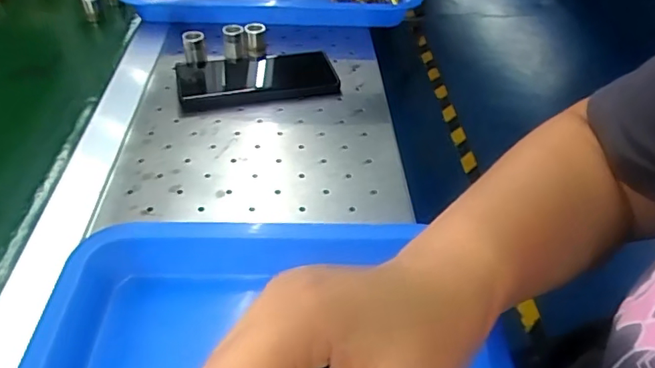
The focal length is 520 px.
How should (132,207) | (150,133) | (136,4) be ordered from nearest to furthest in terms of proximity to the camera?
(132,207)
(150,133)
(136,4)

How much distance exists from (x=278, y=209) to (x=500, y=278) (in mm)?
217

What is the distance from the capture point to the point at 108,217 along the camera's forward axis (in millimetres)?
389

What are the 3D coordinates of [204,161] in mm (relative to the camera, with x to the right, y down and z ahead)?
(-106, -19, 439)

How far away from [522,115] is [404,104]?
0.491 metres

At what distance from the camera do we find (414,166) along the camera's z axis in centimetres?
143.6

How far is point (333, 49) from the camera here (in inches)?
23.74

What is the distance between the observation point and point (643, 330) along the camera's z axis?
0.220 m

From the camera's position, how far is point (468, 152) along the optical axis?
62.82 inches

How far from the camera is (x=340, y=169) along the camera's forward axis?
435 mm

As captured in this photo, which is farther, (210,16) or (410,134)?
(410,134)

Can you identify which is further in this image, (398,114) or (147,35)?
(398,114)

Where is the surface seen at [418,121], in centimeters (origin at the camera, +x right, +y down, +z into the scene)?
(28.6, -19.9, 164.3)

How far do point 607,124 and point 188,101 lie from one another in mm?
354

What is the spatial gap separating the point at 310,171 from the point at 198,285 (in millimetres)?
142

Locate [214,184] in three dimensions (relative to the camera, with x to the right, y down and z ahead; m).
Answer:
(-0.092, 0.001, 0.419)

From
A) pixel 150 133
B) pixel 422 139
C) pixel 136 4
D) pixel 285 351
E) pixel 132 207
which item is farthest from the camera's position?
pixel 422 139

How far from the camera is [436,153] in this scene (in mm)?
1524

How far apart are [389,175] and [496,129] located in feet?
4.595

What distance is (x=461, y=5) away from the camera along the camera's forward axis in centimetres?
244.1

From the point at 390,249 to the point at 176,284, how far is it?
0.140 meters

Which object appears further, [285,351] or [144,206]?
[144,206]

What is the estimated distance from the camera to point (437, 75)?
1923 millimetres
